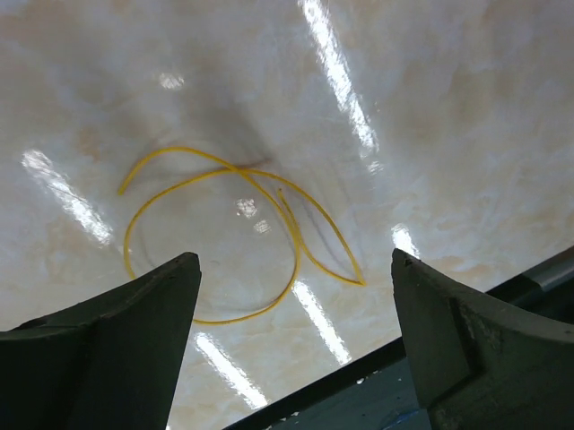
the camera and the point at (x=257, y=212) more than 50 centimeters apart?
No.

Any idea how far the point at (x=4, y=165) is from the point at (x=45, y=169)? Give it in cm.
1.5

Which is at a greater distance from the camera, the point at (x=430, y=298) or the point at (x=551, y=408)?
point at (x=430, y=298)

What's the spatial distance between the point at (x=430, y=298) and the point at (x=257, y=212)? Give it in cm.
10.5

